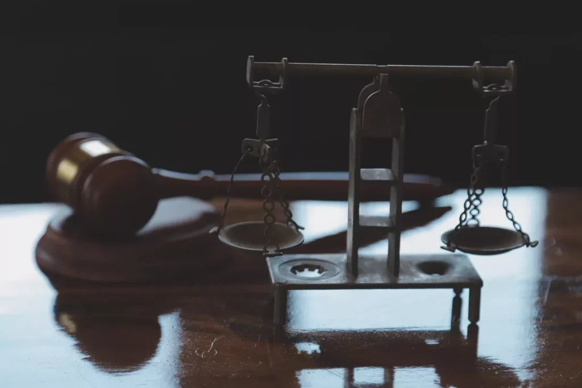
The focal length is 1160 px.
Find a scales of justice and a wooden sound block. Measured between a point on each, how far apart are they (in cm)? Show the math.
Scales of justice: at (362, 126), depth ~ 55.1 cm
Wooden sound block: at (141, 251), depth ~ 62.4 cm
Gap across the image ~ 13.0 cm
Depth gap = 62.4 - 55.1 = 7.3 cm
Total distance = sqrt(gap across the image**2 + depth gap**2) = sqrt(13.0**2 + 7.3**2) = 14.9 cm
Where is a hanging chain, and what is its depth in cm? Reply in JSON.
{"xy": [269, 201], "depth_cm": 56.5}
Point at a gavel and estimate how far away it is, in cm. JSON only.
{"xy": [142, 185], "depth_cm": 63.8}
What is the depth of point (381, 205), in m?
0.766
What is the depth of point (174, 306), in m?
0.589
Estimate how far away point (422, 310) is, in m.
0.590
